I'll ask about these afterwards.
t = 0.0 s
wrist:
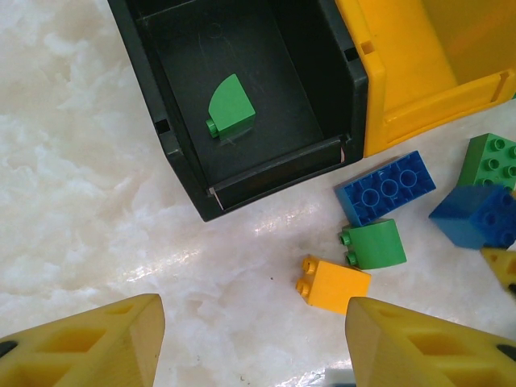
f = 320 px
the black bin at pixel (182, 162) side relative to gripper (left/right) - left
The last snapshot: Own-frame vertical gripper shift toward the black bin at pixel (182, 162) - up
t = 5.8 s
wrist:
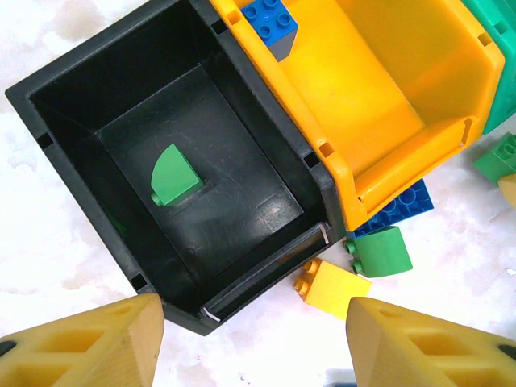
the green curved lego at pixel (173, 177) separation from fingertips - 13.9cm
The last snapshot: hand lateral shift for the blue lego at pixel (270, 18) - right: 1.0cm
